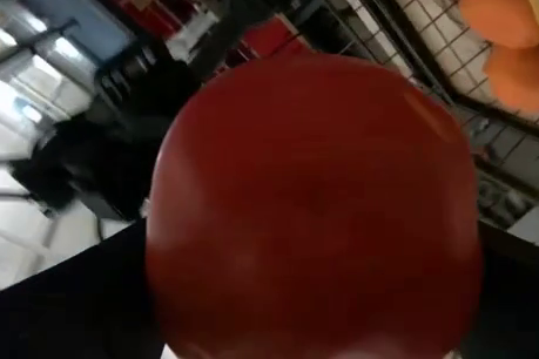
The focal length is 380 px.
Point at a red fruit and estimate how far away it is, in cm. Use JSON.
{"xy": [315, 257], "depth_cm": 6.4}
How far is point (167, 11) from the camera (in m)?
3.086
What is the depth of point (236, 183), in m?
0.066
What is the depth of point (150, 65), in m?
0.280
